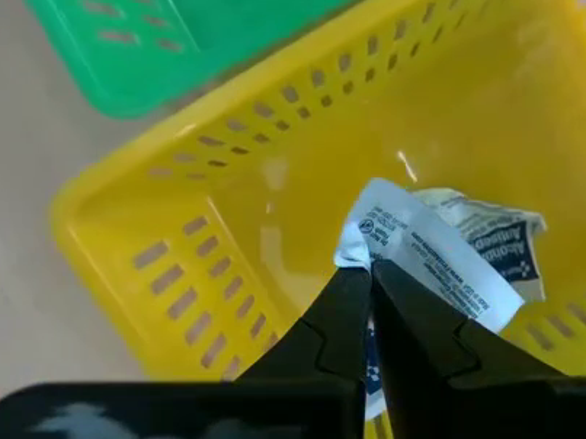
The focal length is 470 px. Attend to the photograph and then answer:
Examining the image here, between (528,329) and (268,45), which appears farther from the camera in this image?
(528,329)

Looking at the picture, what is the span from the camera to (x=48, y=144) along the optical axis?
0.164 metres

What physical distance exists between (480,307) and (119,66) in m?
0.100

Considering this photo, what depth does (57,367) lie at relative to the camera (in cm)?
18.3

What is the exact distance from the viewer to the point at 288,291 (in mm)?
157

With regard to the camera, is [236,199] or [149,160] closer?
[149,160]

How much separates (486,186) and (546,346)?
5.5cm

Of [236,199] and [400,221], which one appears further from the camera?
[236,199]

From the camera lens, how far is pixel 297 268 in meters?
0.156

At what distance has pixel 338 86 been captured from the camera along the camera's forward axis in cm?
12.3

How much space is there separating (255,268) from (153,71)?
70 millimetres

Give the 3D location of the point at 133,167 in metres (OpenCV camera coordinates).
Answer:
(-0.033, -0.011, 0.102)

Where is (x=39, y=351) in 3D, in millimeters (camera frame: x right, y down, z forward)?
(-91, 48, 182)

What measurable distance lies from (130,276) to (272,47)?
60 millimetres

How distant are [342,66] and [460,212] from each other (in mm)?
59

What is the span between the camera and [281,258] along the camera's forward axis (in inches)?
6.13

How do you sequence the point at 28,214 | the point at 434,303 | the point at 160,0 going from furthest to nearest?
1. the point at 28,214
2. the point at 160,0
3. the point at 434,303

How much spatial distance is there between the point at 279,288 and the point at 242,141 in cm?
5.4

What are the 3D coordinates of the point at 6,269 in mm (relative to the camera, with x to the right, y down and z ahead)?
(-100, 17, 176)

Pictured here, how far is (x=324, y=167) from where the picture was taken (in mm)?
150

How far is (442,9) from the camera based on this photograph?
103 mm

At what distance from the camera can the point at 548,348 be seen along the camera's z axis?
0.145 m

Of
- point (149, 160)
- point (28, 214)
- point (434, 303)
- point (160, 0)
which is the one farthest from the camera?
point (28, 214)
